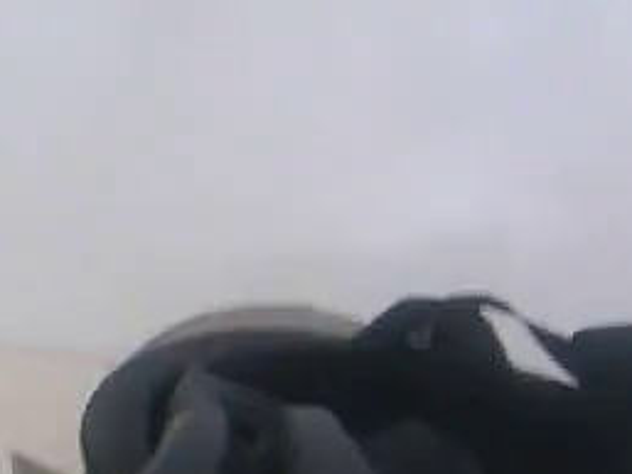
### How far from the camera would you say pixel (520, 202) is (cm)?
75.6 cm

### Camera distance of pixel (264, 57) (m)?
0.714 m

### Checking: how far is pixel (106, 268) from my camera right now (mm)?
755 mm

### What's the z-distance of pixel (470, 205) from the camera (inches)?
29.7 in

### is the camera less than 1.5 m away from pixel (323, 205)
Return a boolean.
True

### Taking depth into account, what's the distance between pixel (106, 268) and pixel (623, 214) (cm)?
32.4 cm

